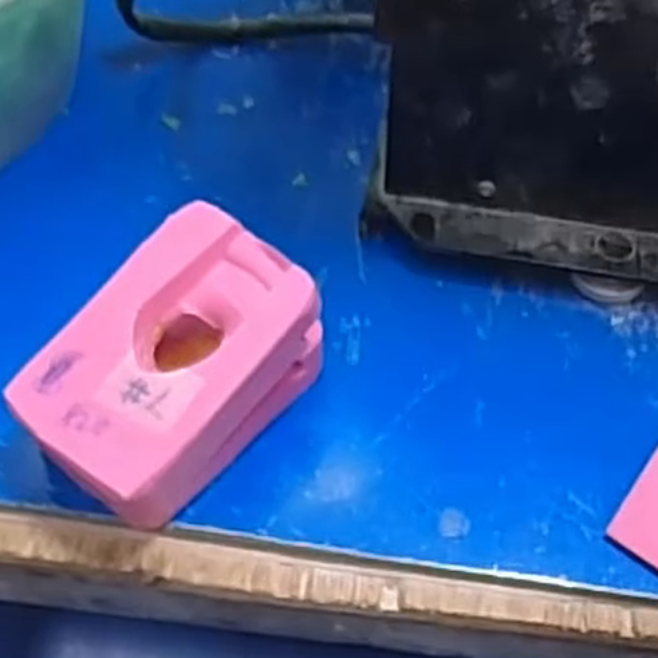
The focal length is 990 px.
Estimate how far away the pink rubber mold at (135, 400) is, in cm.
25.5
